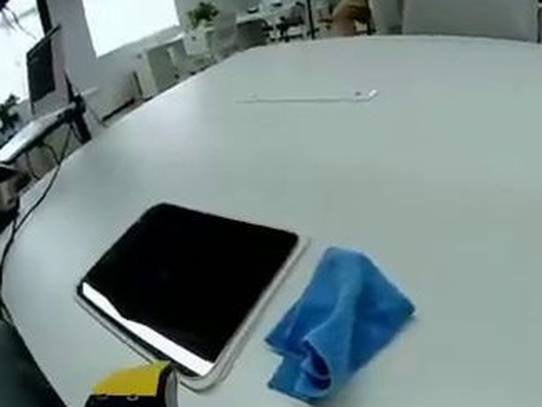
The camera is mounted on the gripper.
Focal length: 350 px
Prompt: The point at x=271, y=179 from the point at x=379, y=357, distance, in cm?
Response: 25.2 centimeters

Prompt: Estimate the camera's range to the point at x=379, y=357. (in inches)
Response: 7.8 inches

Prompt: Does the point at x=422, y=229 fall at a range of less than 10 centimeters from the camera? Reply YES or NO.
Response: NO

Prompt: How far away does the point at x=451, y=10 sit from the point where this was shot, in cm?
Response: 89.8 centimeters

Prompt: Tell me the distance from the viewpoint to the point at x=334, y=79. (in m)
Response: 0.676 meters

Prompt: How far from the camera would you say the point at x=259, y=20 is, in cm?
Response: 410.1 centimeters

